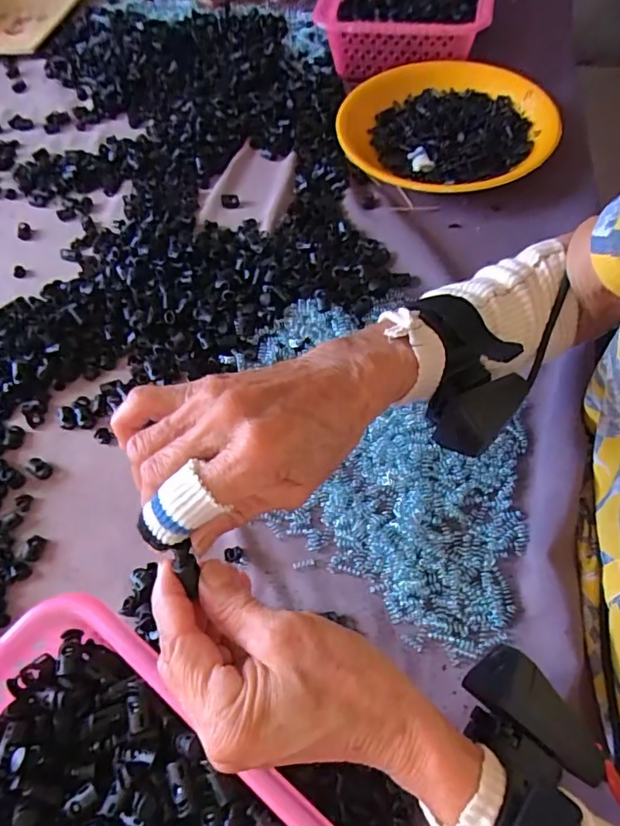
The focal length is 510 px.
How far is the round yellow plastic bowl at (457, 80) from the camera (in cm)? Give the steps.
Edge pixels: (336, 126), (562, 126)
Real size: about 26.4 cm
Apparent size = 562 - 336 = 226 px
Distance from the camera = focal length * real size / apparent size = 510 * 26.4 / 226 = 59.6 cm
